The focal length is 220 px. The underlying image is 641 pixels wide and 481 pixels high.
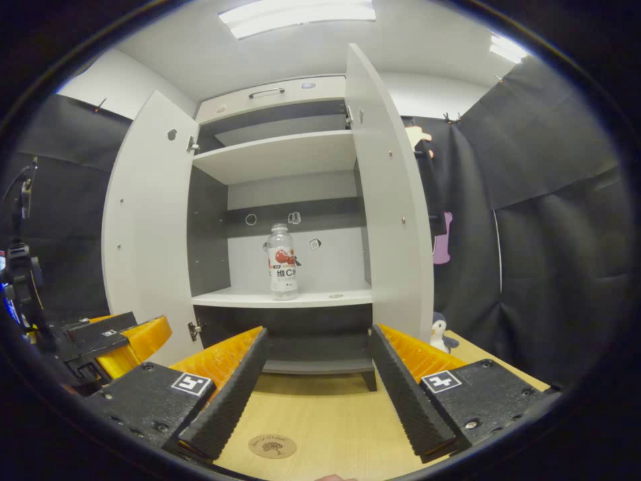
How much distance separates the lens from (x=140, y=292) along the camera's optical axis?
1.003 ft

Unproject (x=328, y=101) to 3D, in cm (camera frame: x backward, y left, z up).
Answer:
(-49.7, -2.6, 45.4)

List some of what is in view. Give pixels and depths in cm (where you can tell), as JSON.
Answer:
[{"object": "small penguin toy", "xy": [439, 332], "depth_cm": 47.8}, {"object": "round brown coaster", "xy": [272, 445]}, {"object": "clear bottle", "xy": [282, 260]}]

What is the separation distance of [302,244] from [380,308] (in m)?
0.430

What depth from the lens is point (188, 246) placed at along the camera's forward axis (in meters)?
0.507

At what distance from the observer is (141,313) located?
0.296 m

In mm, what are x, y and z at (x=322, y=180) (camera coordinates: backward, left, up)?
(-745, -9, 248)

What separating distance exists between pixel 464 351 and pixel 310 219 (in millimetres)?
769

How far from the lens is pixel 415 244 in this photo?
20.6 cm

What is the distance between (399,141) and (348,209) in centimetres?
52.3

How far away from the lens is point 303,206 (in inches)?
29.43

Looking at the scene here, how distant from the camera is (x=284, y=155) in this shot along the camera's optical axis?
1.900 ft

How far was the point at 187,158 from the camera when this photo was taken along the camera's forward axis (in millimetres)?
477

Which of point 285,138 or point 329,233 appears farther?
point 329,233

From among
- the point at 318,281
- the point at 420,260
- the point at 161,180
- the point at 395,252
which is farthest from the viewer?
the point at 318,281

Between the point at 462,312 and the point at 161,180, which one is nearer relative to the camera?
the point at 161,180

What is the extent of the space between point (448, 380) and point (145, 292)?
494mm

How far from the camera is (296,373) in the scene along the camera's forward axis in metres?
0.457
